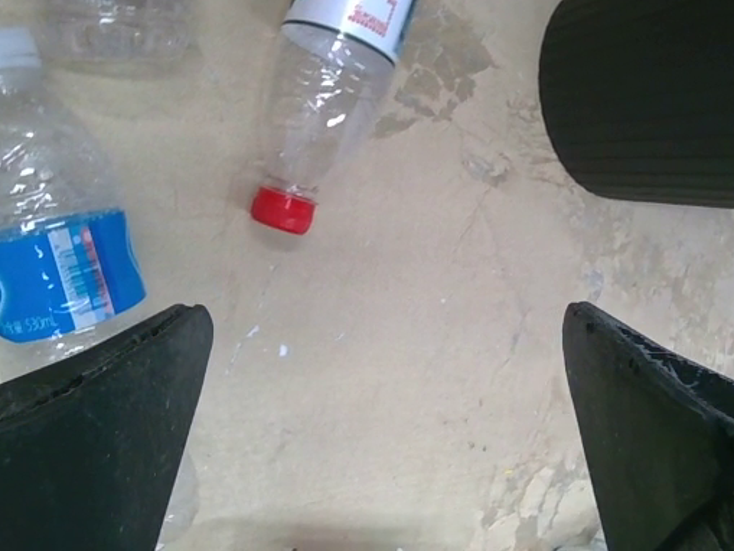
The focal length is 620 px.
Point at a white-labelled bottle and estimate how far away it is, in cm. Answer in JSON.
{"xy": [345, 29], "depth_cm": 30.2}
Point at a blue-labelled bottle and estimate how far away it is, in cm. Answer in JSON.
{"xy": [31, 188], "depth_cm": 23.0}
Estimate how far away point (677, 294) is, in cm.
59.8
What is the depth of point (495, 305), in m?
0.452
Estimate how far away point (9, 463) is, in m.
0.075
